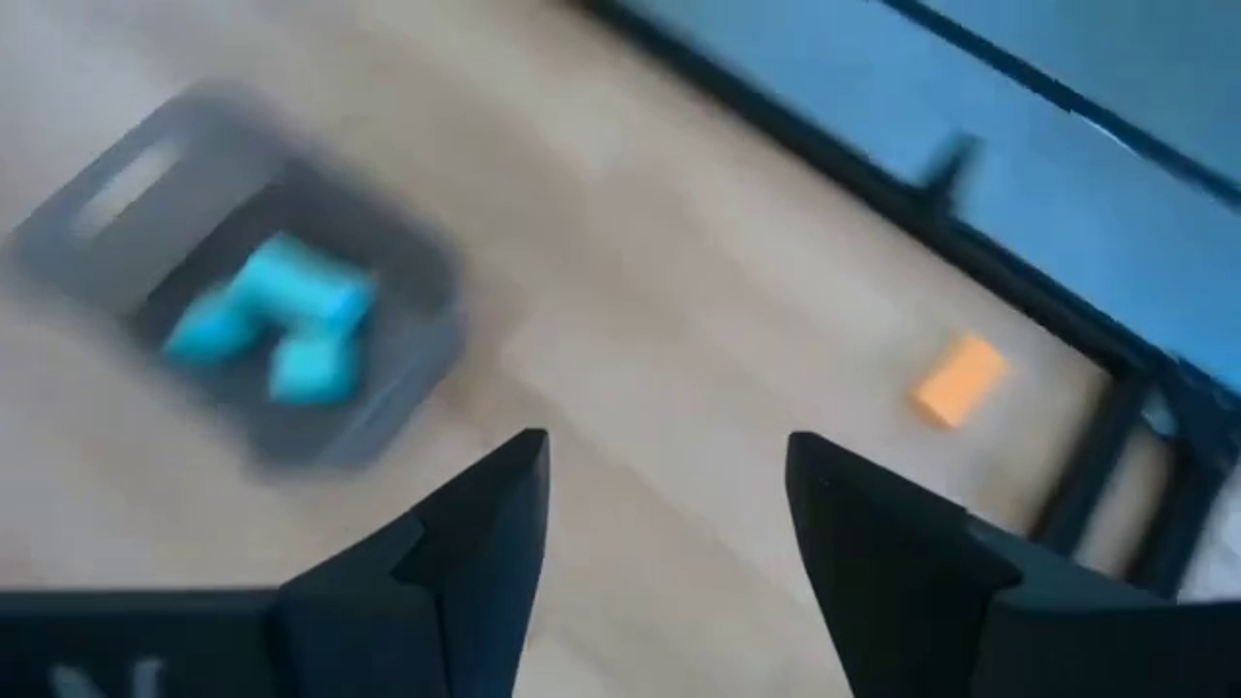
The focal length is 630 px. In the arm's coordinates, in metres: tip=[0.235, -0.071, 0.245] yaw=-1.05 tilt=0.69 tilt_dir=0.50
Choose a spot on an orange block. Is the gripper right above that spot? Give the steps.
Orange block: pixel (954, 388)
Where the gripper would land: (632, 527)
Offset right in the picture ~ 0.196 m
Offset up in the picture ~ 0.080 m
Picture right, in the arm's axes = (cos(yaw), sin(yaw)) = (cos(-1.05), sin(-1.05)) = (0.498, -0.867)
Picture up, in the arm's axes = (-sin(yaw), cos(yaw)) = (0.867, 0.498)
Move = offset right * picture right + offset up * picture up = 0.196 * (0.498, -0.867) + 0.080 * (0.867, 0.498) = (0.167, -0.130) m
New position = tip + move = (0.235, -0.071) + (0.167, -0.130) = (0.402, -0.201) m
Distance to move = sqrt(0.167**2 + (-0.130)**2) = 0.212 m
Lined up (within 0.02 m)? 0.212 >= 0.02, so no
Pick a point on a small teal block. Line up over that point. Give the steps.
Small teal block: pixel (313, 377)
Where the gripper would land: (632, 527)
Offset right in the picture ~ -0.180 m
Offset up in the picture ~ 0.079 m
Picture right, in the arm's axes = (cos(yaw), sin(yaw)) = (cos(-1.05), sin(-1.05)) = (0.498, -0.867)
Picture up, in the arm's axes = (-sin(yaw), cos(yaw)) = (0.867, 0.498)
Move = offset right * picture right + offset up * picture up = -0.180 * (0.498, -0.867) + 0.079 * (0.867, 0.498) = (-0.021, 0.195) m
New position = tip + move = (0.235, -0.071) + (-0.021, 0.195) = (0.214, 0.124) m
Distance to move = sqrt((-0.021)**2 + 0.195**2) = 0.196 m
Lined up before the move (within 0.02 m)? 0.196 >= 0.02, so no
